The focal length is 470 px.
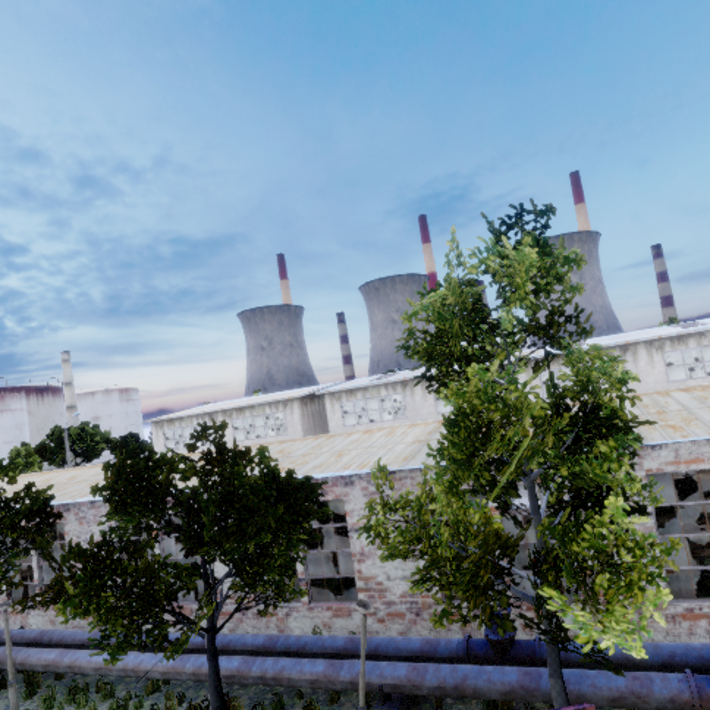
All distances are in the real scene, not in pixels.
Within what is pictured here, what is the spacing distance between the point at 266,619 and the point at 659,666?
1126cm

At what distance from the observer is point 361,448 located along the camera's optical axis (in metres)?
17.1

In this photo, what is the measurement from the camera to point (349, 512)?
1416cm

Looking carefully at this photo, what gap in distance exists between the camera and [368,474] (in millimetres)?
13927

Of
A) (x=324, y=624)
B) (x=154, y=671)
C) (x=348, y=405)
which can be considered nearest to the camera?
(x=154, y=671)

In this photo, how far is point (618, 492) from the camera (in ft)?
26.4

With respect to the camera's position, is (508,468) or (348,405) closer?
(508,468)

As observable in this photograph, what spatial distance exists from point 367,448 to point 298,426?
24.6 meters

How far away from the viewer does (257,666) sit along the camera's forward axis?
1152 cm

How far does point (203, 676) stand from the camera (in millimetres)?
12055

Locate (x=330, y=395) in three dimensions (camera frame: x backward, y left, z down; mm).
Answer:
(-39537, 1821, 3464)

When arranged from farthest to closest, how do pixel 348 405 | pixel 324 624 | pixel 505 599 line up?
pixel 348 405 → pixel 324 624 → pixel 505 599

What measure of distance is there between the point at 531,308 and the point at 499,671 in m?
7.39

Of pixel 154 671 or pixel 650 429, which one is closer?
pixel 650 429

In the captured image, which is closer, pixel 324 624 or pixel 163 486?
pixel 163 486

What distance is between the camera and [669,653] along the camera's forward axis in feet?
28.7

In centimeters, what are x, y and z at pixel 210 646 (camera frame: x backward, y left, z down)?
(-1041, 305, 630)

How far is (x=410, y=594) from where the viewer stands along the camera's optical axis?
13.3 m

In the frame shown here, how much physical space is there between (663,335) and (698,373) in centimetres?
1787

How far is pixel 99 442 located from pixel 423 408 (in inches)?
2202

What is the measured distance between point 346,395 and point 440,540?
31663 millimetres

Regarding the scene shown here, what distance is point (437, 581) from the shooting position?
7.38 metres

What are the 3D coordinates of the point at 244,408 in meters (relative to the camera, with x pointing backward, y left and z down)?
(-43.08, 9.64, 4.89)
